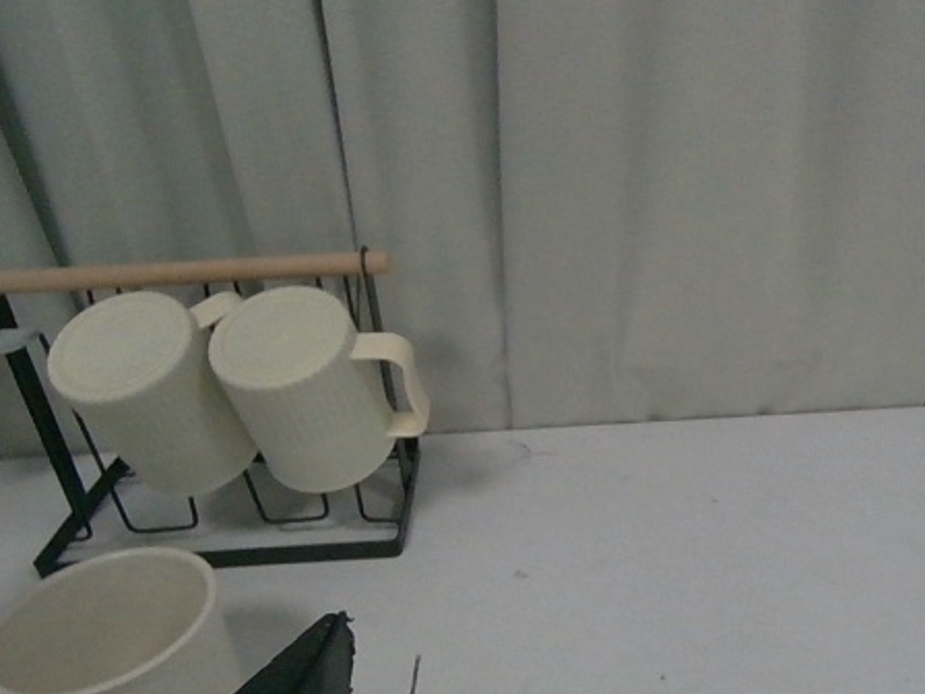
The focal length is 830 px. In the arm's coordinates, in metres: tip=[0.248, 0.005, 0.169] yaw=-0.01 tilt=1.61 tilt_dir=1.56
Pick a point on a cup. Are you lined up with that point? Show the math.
Cup: pixel (294, 366)
Going straight down, the gripper lands: below the image
Gap right in the image: about -0.162 m
Gap up in the image: about 0.309 m
Image right, in the arm's axes = (cos(yaw), sin(yaw)) = (cos(-0.01), sin(-0.01)) = (1.000, -0.010)
Image up, in the arm's axes = (-sin(yaw), cos(yaw)) = (0.010, 1.000)
Move = gap right * image right + gap up * image up = -0.162 * (1.000, -0.010) + 0.309 * (0.010, 1.000) = (-0.159, 0.311) m
Target = tip + move = (0.248, 0.005) + (-0.159, 0.311) = (0.089, 0.316) m
Length of the move = sqrt((-0.159)^2 + 0.311^2) = 0.349 m
Lined up (within 0.02 m)? 0.349 >= 0.02, so no
